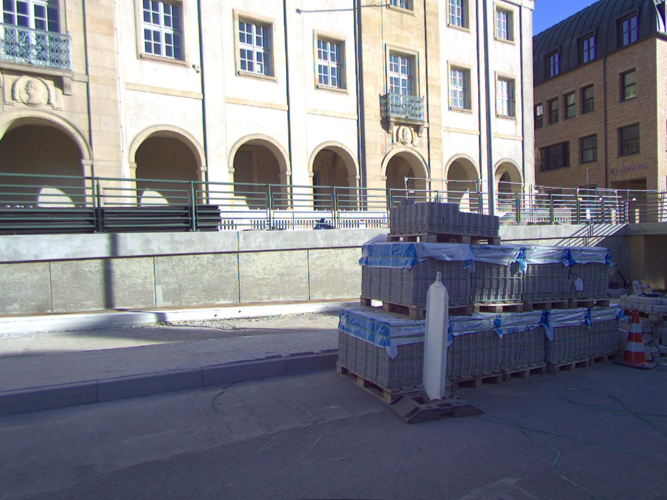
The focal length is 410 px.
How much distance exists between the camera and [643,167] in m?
28.0

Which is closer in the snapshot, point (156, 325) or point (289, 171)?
point (156, 325)

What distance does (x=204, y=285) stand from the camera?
1032 cm

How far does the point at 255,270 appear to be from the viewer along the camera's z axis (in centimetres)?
1094

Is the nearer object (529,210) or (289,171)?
(289,171)

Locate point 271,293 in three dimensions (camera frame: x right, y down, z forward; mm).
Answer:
(-1684, 1138, 11156)

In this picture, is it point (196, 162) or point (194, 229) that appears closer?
point (194, 229)

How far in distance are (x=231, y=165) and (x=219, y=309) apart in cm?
1027

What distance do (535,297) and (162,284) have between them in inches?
318

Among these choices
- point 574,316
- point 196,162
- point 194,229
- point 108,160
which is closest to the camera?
point 574,316

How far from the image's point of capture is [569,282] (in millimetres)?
5488

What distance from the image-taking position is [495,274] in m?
5.00

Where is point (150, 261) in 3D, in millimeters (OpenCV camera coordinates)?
(-4280, 259, 9707)

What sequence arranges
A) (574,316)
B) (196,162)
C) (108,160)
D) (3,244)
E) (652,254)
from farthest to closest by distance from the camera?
(652,254), (196,162), (108,160), (3,244), (574,316)

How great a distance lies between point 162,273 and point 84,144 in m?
6.27

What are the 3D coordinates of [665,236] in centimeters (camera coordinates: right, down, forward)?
(1590, -62, 1928)

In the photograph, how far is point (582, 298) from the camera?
5.64 meters

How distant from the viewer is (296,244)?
37.5ft

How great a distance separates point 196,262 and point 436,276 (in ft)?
24.0

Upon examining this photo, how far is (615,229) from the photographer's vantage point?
60.7ft

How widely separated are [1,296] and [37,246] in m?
1.13

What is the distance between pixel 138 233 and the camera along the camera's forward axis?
31.2 ft

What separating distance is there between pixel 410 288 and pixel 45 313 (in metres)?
7.65
